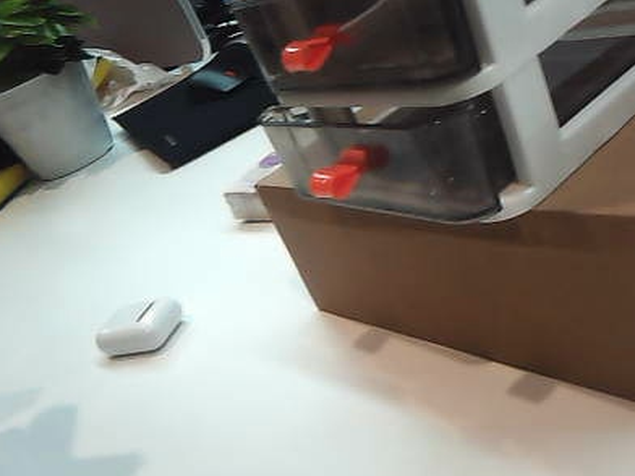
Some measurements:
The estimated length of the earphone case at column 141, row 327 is 2.3 in.
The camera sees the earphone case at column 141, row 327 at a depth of 19.3 in.
